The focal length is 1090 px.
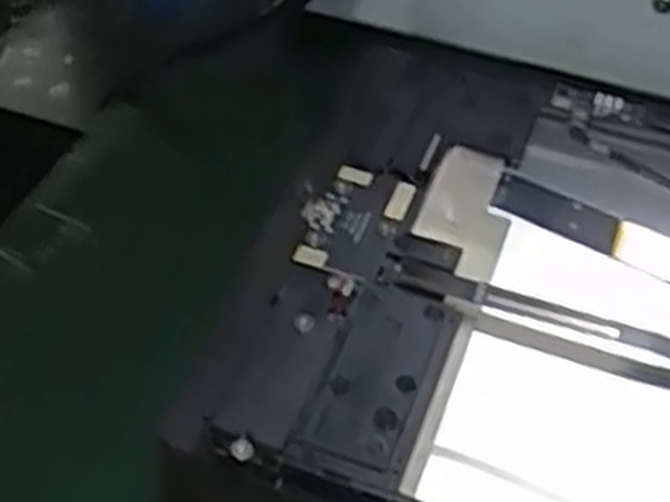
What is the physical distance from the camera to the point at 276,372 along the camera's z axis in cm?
24.4

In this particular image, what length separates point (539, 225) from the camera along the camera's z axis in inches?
11.16

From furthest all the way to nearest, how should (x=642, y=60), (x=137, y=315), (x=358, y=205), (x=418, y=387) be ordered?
(x=642, y=60), (x=137, y=315), (x=358, y=205), (x=418, y=387)

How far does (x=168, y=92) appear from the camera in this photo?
43.5cm

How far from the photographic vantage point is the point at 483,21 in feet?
1.27

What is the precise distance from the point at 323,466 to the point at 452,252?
0.223ft

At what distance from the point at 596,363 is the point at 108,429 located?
12.7 cm

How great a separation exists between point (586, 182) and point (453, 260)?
0.05 meters

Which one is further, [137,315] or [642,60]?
[642,60]

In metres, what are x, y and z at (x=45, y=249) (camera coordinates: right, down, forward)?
(-0.091, 0.000, 0.340)

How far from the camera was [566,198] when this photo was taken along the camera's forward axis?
11.31 inches

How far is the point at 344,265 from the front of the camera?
267mm

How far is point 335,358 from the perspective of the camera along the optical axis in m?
0.25

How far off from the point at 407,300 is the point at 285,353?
33 mm

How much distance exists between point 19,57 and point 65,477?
0.25 metres

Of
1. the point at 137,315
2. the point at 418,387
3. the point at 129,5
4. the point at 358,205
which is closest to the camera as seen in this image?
the point at 418,387

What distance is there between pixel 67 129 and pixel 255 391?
225 mm

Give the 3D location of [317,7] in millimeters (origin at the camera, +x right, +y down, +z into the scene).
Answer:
(-7, -93, 415)

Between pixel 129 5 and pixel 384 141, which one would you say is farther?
pixel 129 5

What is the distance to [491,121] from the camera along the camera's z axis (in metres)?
0.31

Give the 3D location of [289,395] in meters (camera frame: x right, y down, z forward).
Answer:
(-0.010, 0.032, 0.239)

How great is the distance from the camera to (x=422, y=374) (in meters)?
0.24
